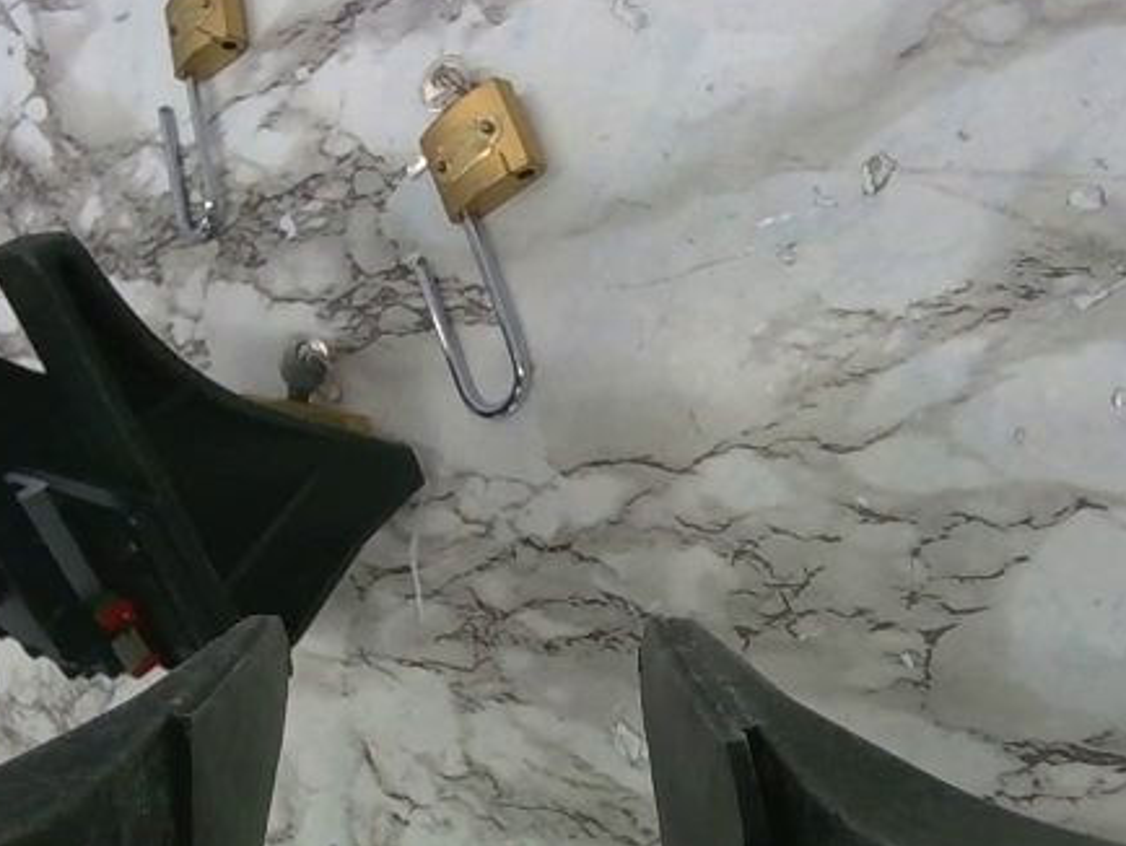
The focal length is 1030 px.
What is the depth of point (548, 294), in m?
0.268
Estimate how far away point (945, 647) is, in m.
0.212
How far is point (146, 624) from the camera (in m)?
0.227
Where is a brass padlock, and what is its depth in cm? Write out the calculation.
Position in the image: (481, 149)
Endpoints: (456, 101), (505, 201)
Span in pixels = √((505 - 456)² + (201 - 101)²) = 111 px
Actual span ≈ 2.9 cm
Distance from the camera = focal length × actual span / span in pixels = 1030 × 2.9 / 111 = 26.9 cm
